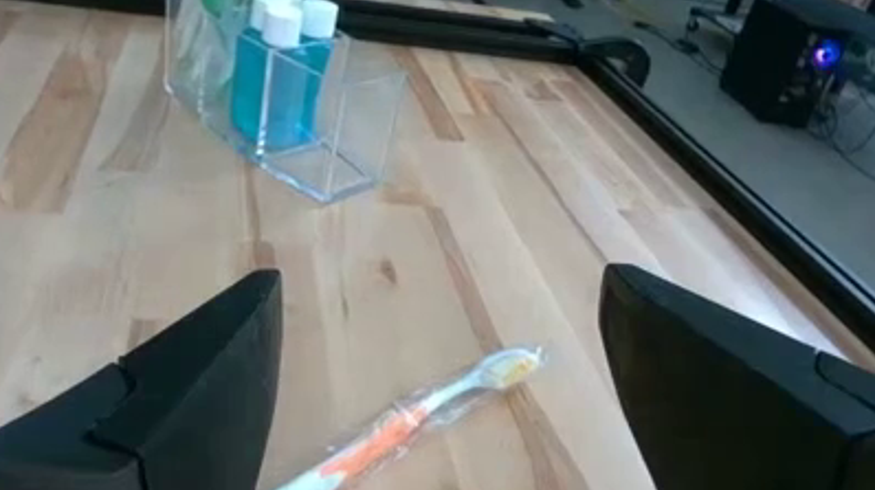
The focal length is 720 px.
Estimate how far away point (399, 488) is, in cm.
27.1
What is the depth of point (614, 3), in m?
4.753
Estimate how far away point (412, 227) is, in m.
0.432
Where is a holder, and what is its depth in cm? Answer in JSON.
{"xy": [300, 104], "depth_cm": 46.5}
